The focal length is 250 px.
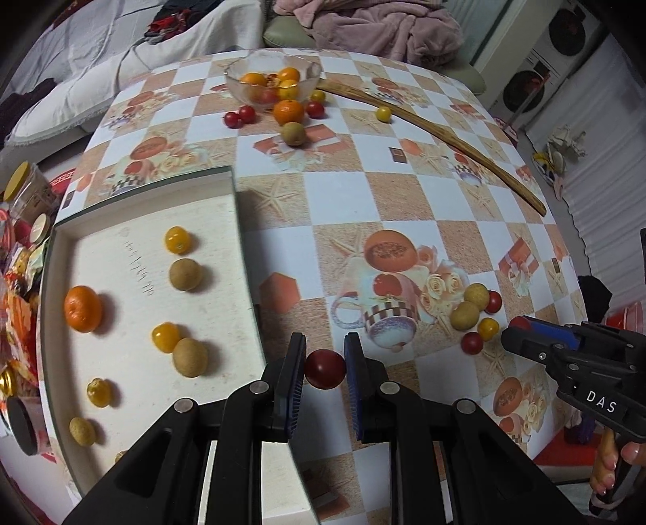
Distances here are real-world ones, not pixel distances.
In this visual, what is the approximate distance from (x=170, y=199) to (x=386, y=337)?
0.730ft

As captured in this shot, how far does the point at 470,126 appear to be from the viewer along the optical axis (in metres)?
0.348

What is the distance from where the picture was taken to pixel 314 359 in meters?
0.112

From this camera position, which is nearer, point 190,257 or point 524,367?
point 190,257

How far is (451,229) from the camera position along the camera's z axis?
243 millimetres

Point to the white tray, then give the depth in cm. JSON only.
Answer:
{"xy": [133, 279], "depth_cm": 16.4}

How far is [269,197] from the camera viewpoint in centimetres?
21.6

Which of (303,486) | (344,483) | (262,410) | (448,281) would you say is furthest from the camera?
(448,281)

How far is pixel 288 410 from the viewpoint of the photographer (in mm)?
69

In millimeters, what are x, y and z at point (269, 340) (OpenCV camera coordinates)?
(-41, 48, 176)

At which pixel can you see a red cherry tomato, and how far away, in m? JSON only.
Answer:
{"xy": [325, 368], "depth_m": 0.109}

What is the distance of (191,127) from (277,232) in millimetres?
194

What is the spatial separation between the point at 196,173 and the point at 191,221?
43 mm

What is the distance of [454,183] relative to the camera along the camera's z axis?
10.68 inches

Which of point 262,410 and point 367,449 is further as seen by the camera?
point 367,449

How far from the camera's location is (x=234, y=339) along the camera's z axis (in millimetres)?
168

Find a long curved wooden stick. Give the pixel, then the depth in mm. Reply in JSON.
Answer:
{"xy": [436, 129], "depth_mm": 296}

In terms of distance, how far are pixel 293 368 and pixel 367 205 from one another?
7.23 inches

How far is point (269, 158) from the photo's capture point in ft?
0.761

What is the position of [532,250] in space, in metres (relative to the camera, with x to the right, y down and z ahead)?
(0.300, -0.037, 0.267)
